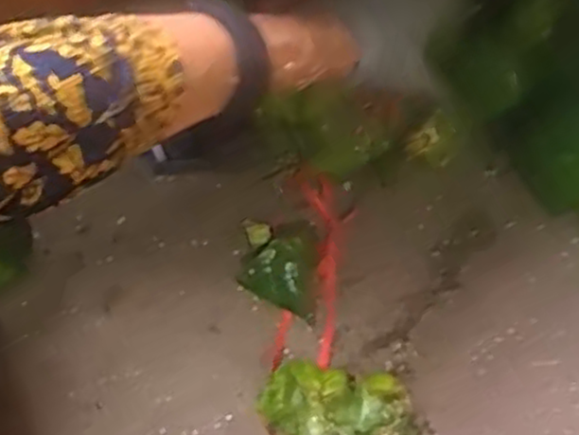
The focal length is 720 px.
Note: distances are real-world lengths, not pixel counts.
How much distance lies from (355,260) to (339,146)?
100 millimetres

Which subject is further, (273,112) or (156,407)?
(156,407)

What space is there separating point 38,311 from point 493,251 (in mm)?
398

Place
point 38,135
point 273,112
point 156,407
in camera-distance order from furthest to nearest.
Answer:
point 156,407 > point 273,112 > point 38,135

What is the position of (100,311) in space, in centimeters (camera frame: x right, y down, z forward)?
(-16.2, 8.1, 63.9)

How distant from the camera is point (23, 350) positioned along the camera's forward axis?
63.5cm

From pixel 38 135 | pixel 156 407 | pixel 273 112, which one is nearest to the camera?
pixel 38 135

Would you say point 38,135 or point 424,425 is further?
point 424,425

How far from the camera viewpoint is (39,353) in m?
0.635

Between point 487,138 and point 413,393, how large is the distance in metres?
0.230

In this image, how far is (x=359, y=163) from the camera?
0.621 metres

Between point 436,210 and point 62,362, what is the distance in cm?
34.7

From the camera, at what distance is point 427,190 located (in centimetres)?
63.3

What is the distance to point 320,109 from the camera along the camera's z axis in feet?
1.843

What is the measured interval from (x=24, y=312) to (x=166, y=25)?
38.7 cm

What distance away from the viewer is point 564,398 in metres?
0.597

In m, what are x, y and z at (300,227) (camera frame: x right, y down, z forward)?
(0.010, 0.009, 0.623)

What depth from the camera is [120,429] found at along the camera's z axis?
61.8 centimetres

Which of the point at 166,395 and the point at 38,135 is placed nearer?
the point at 38,135

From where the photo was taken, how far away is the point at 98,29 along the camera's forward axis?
295mm

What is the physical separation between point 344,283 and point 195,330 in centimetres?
13.4

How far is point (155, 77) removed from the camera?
311 millimetres

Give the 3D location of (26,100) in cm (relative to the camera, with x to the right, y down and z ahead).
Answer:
(-9.2, -4.1, 26.3)
